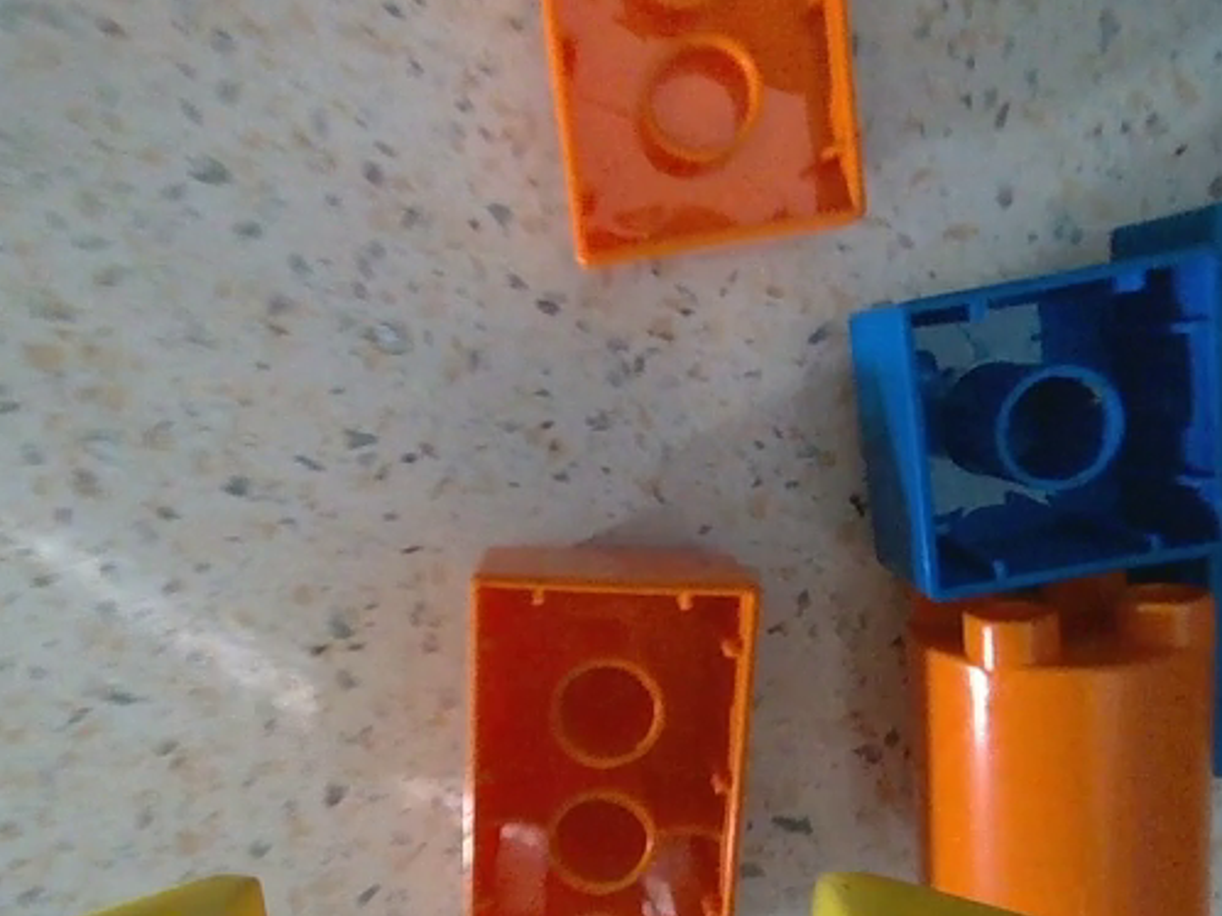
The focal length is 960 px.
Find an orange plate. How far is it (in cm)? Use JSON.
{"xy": [613, 655], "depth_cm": 10.9}
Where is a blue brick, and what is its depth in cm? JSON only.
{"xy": [1039, 417], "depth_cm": 10.4}
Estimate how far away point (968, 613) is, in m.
0.10
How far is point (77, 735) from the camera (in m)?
0.14
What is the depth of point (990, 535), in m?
0.11
